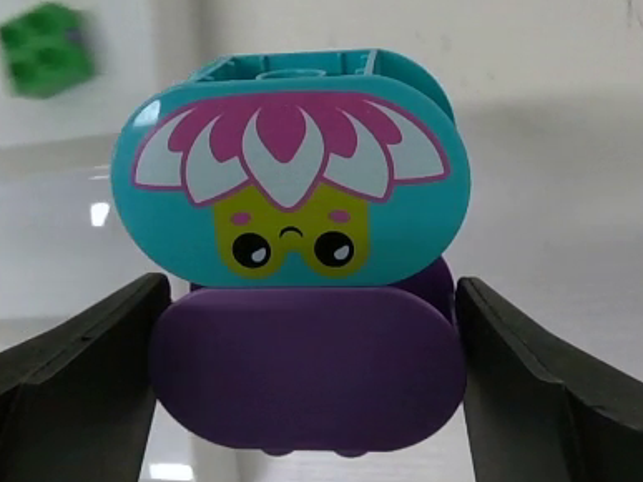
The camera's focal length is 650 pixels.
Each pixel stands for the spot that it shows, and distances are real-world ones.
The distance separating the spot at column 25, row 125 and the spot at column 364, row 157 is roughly 25 centimetres.
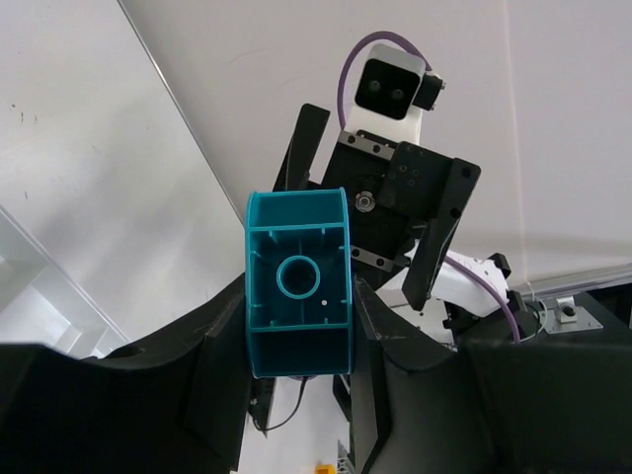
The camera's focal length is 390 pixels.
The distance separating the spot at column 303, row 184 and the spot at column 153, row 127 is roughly 42 centimetres.
